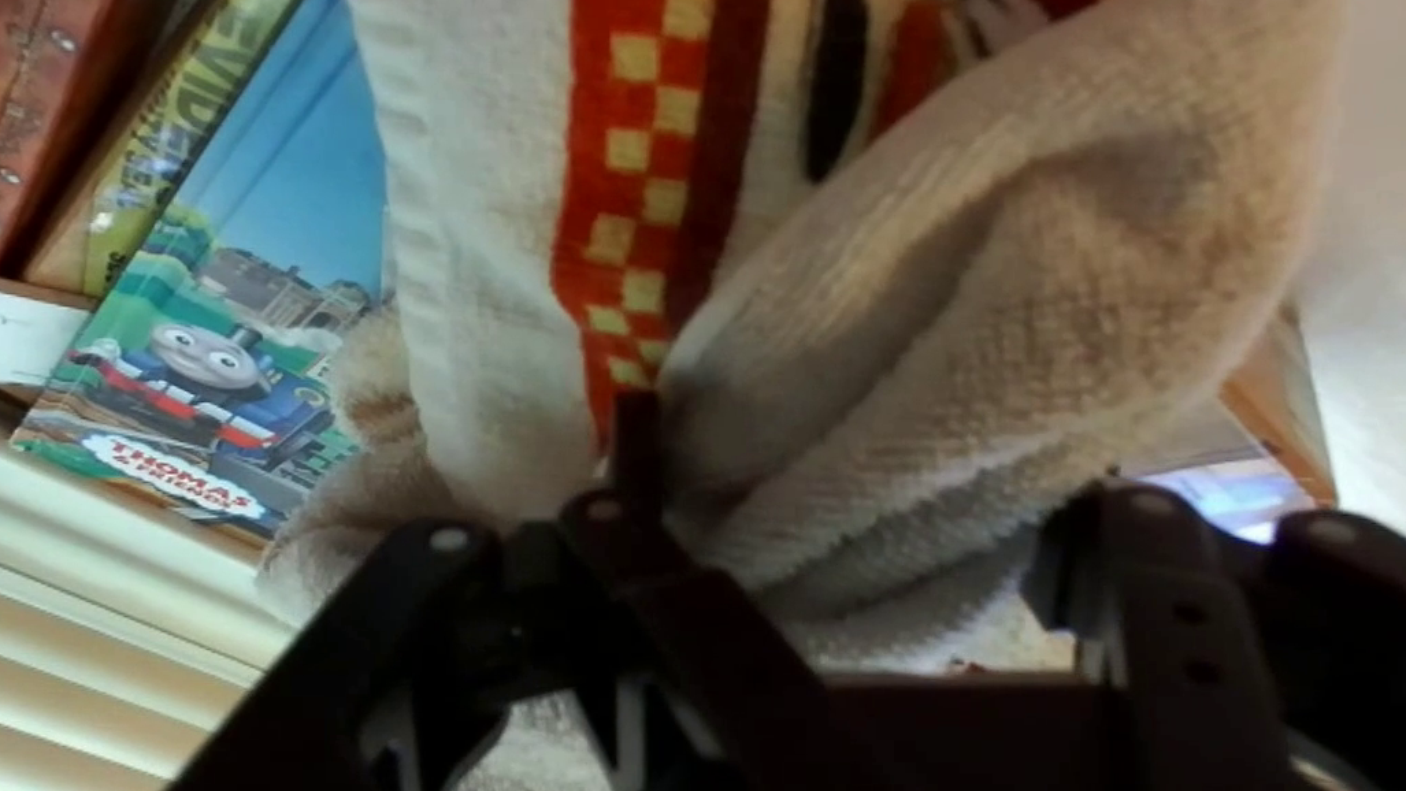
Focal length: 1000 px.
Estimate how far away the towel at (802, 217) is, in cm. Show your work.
Real span ~ 12.2 cm
Edges: (389, 176), (1291, 266)
Apparent span = sqrt((1291 - 389)**2 + (266 - 176)**2) = 906 px
Distance = focal length * real span / apparent span = 1000 * 12.2 / 906 = 13.5 cm
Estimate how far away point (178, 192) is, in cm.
21.4
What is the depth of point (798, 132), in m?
0.140
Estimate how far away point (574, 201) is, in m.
0.147
